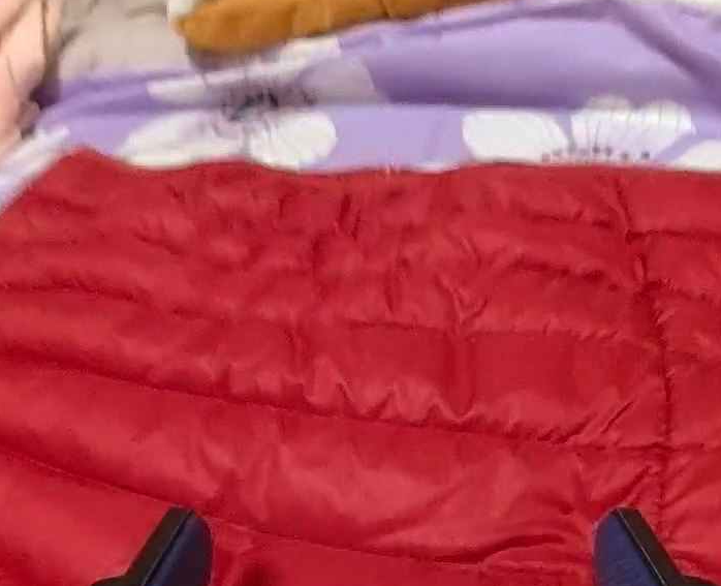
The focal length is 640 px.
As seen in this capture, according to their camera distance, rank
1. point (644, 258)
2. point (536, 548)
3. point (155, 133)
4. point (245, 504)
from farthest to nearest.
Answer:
1. point (155, 133)
2. point (644, 258)
3. point (245, 504)
4. point (536, 548)

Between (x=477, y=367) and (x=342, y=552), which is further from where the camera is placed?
(x=477, y=367)

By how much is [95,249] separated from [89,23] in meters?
0.617

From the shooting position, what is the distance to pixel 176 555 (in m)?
0.084

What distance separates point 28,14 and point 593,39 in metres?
0.620

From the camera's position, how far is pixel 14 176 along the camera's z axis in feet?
1.795

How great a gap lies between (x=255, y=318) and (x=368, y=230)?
0.053 metres

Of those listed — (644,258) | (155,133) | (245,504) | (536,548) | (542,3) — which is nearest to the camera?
(536,548)

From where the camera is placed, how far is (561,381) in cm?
16.7

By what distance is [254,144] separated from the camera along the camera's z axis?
18.75 inches

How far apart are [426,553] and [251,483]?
0.169 feet

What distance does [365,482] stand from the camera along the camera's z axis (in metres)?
0.159

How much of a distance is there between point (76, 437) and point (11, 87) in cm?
58.2

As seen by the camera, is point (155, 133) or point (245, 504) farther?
point (155, 133)

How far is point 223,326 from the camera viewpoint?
0.697 feet

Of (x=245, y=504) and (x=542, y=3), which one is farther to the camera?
(x=542, y=3)

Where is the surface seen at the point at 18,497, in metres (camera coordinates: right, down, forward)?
(-0.110, 0.062, 0.174)

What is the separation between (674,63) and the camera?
0.386 meters

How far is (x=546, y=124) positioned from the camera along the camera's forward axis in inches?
16.55

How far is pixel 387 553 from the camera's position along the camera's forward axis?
149mm

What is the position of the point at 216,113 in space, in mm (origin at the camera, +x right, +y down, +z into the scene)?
(-130, -161, 544)

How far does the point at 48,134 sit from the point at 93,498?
577 millimetres

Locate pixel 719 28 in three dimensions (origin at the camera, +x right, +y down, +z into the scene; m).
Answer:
(0.244, -0.191, 0.364)
